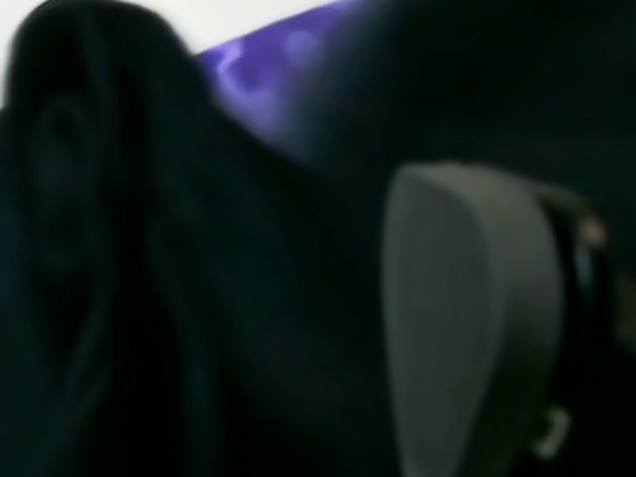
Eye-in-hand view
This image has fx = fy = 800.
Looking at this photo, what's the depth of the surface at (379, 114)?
Maybe 248 millimeters.

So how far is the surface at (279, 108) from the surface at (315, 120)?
I get 11 millimeters.

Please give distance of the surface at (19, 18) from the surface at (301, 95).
They're about 85 millimeters apart.

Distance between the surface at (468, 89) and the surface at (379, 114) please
That's roughly 26 millimeters.

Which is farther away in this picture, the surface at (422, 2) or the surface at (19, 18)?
Probably the surface at (422, 2).

